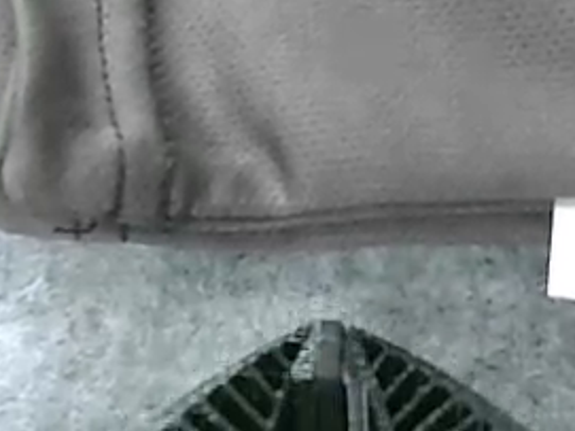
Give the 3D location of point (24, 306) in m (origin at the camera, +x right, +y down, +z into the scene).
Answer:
(-0.037, 0.013, 0.140)

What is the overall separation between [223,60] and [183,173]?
0.056ft

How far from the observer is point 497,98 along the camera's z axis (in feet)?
0.433

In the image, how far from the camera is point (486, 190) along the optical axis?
0.130m

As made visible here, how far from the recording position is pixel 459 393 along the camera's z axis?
0.109 metres

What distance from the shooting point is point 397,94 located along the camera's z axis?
0.438ft

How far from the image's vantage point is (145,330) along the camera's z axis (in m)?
0.138

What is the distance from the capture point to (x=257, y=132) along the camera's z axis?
133 mm

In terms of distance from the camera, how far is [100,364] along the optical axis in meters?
0.138

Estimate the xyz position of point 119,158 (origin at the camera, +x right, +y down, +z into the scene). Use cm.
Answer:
(-2.2, -0.8, 12.9)

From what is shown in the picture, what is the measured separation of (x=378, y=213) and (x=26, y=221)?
4.8 centimetres

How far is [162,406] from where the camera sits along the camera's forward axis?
0.137 m

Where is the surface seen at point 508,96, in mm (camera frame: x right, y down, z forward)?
(31, -17, 132)

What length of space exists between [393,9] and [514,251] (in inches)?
1.52

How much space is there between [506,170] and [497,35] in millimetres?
20

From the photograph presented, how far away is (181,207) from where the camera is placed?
13.2cm
